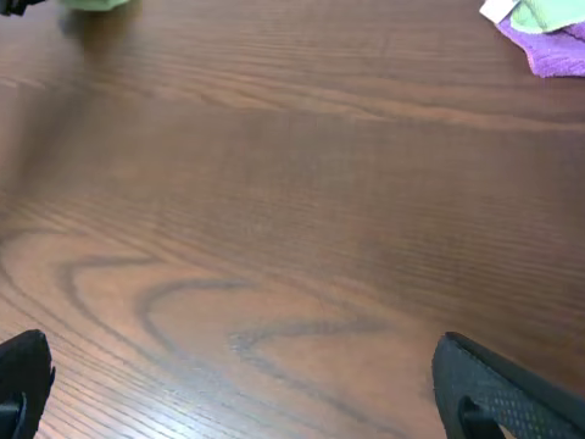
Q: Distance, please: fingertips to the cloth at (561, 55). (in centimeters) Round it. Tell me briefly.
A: Estimated at 38 centimetres.
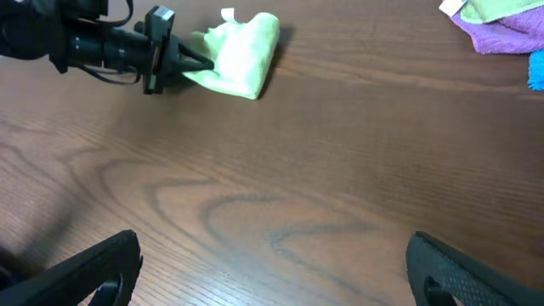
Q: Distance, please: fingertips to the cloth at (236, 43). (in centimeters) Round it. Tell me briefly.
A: Estimated at 37 centimetres.
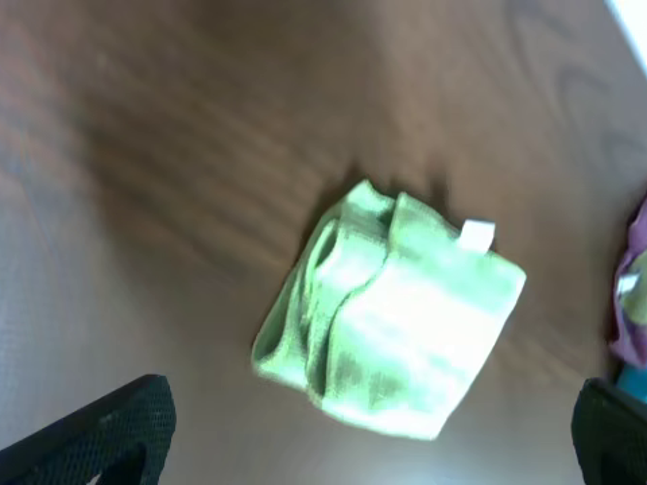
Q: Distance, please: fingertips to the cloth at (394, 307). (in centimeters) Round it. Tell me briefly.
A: Estimated at 14 centimetres.
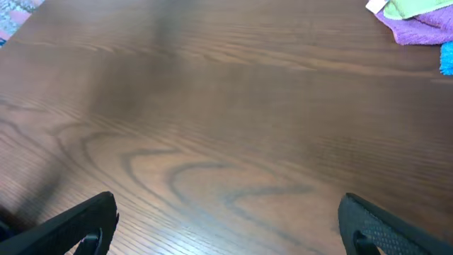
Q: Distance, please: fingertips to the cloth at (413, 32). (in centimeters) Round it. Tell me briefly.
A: Estimated at 38 centimetres.
